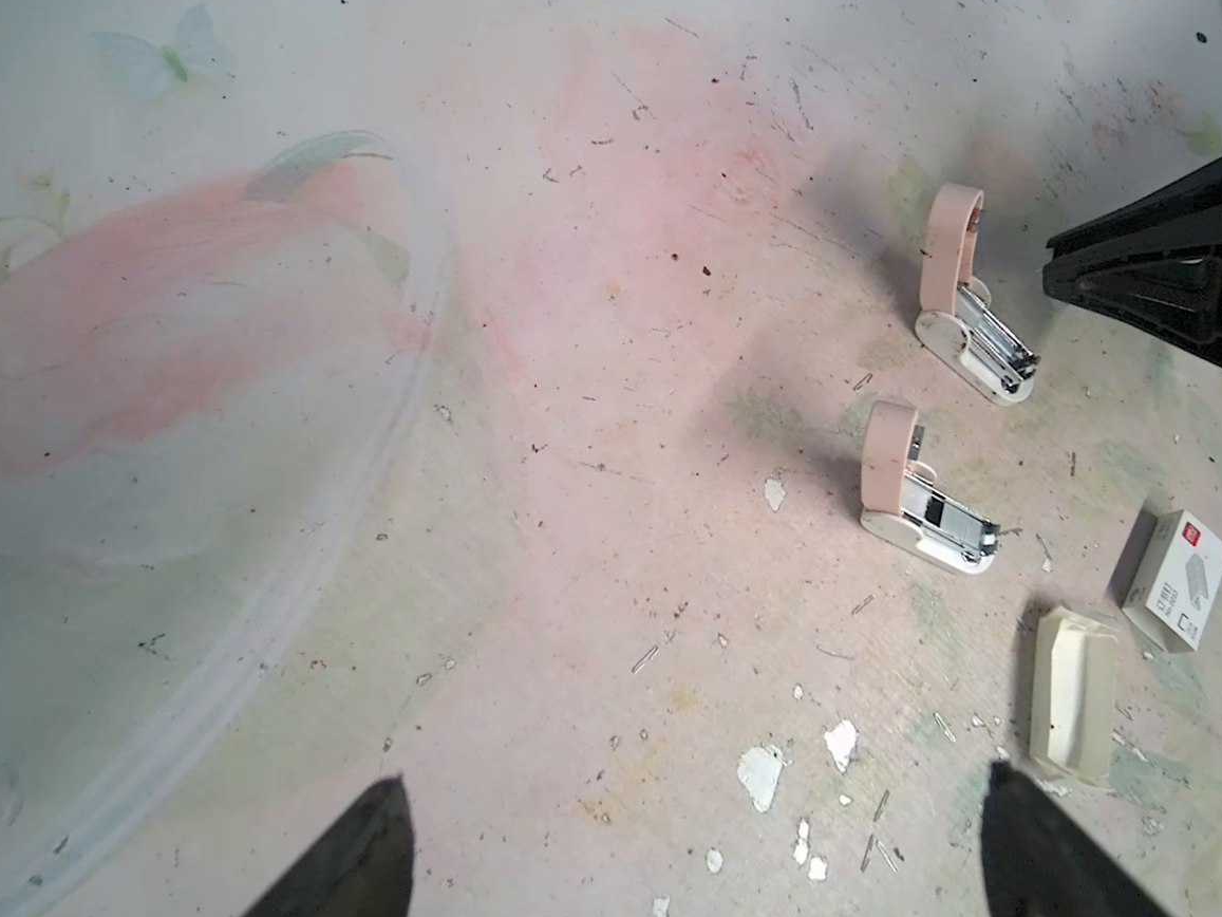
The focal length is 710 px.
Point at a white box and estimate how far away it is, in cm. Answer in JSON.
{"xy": [1181, 571], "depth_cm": 33.5}
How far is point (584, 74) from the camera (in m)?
0.33
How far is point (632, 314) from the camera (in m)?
0.30
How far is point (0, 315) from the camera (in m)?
0.24
